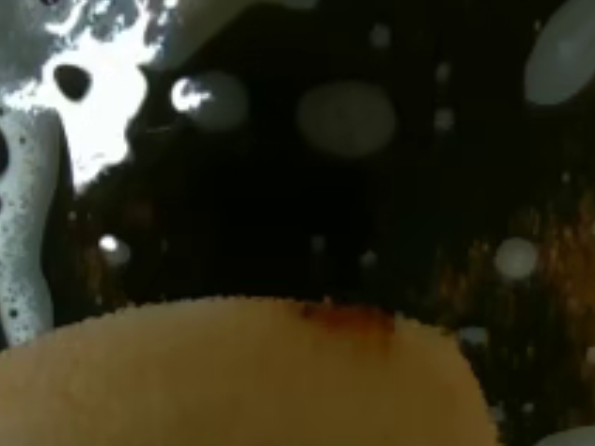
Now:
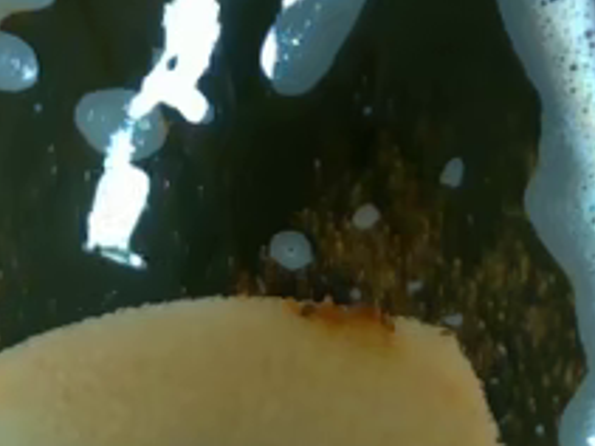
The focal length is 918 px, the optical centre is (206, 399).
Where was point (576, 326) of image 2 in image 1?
out of view
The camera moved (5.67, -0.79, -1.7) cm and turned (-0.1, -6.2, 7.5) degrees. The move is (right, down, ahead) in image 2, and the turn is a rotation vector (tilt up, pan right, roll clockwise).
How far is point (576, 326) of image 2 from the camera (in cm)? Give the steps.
Same point in image 1: out of view, so can't triangulate
Estimated depth ≈ 19.2 cm
